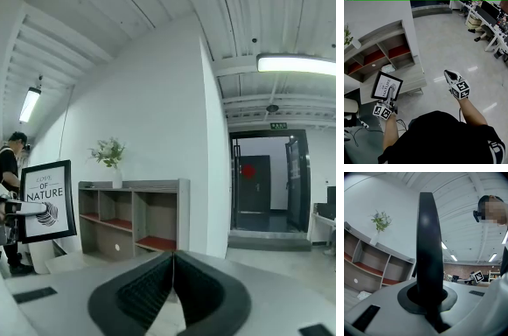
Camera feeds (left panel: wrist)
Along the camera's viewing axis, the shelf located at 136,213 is 65 centimetres out.
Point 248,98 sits 182 centimetres from the camera.
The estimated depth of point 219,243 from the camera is 100 centimetres.
